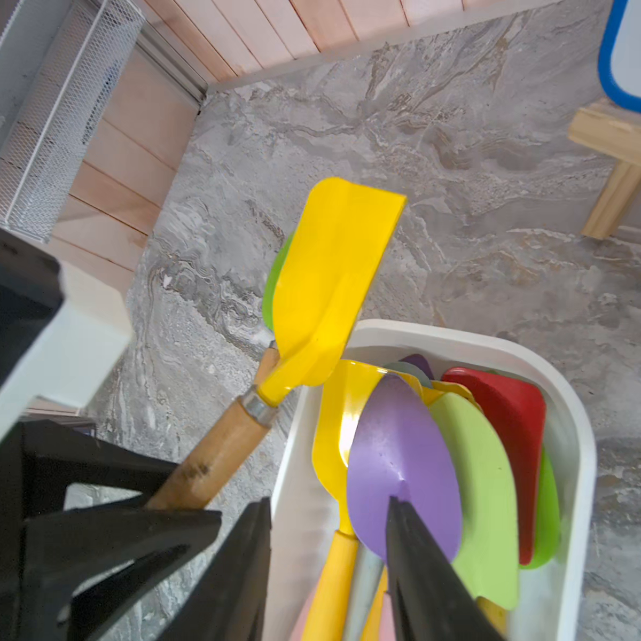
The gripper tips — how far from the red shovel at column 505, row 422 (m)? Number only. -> 0.149
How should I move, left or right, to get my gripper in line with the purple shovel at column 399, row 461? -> right
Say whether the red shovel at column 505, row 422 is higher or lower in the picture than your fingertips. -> higher
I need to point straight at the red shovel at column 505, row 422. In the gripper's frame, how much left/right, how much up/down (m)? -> right: 0.098 / down: 0.055
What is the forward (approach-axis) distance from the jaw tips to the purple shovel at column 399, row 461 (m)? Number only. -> 0.071
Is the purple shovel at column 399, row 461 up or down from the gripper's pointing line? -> down
